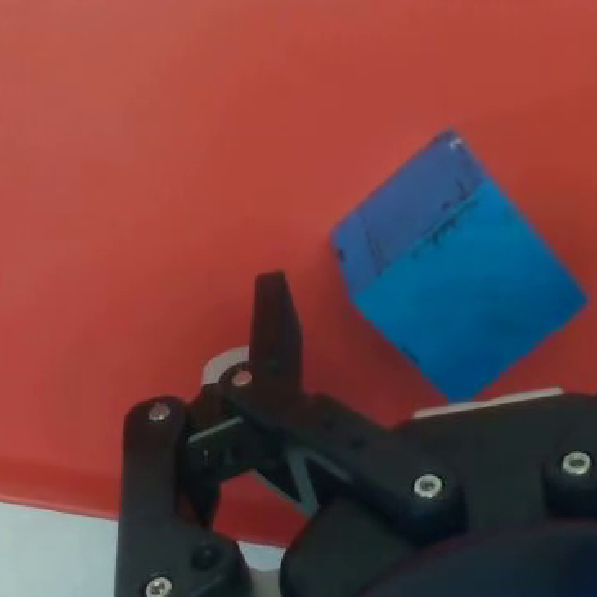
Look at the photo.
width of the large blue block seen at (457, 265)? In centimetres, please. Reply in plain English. I'd estimate 4.9 cm.
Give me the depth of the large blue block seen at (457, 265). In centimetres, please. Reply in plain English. Somewhere near 26.6 cm.
